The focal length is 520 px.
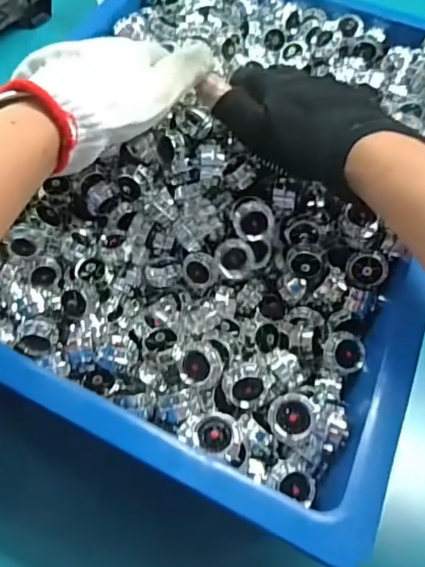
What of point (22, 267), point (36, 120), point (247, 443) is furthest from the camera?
point (22, 267)

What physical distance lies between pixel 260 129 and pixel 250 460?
7.79 inches

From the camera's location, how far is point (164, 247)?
1.191 feet

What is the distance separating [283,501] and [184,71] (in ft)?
0.828

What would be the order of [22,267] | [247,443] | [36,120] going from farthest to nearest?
1. [22,267]
2. [247,443]
3. [36,120]

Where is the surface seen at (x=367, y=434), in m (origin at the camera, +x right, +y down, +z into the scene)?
(0.073, 0.074, 0.264)

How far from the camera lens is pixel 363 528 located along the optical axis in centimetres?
24.0

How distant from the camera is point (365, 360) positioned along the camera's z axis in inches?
12.57

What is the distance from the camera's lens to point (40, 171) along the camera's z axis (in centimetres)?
24.3

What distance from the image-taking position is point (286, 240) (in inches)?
14.26

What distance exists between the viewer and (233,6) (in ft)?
1.576

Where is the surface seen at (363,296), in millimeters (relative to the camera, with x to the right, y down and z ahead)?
(93, 9, 346)

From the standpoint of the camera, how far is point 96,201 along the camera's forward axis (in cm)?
34.3

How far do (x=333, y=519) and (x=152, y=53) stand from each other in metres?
0.283

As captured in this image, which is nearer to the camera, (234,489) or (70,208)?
(234,489)

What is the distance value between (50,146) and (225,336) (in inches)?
5.57

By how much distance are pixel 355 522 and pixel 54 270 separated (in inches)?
9.00

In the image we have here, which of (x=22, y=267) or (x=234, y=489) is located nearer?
(x=234, y=489)

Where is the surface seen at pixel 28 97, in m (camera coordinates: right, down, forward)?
(-0.090, -0.090, 0.242)

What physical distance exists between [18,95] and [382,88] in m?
0.312

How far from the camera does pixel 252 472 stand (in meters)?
0.280

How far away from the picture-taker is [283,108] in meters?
0.325

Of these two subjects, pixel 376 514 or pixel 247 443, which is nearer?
pixel 376 514
